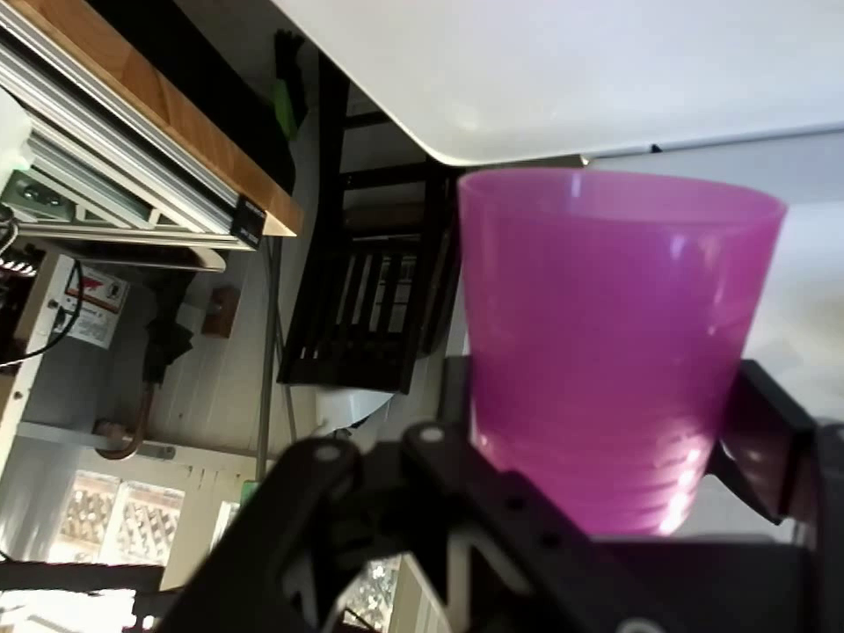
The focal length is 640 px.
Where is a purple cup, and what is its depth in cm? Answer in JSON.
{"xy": [615, 258], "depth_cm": 11.7}
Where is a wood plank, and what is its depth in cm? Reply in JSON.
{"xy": [216, 152], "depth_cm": 51.4}
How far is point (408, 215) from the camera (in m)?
1.537
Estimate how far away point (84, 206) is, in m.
0.538
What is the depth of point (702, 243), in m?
0.116
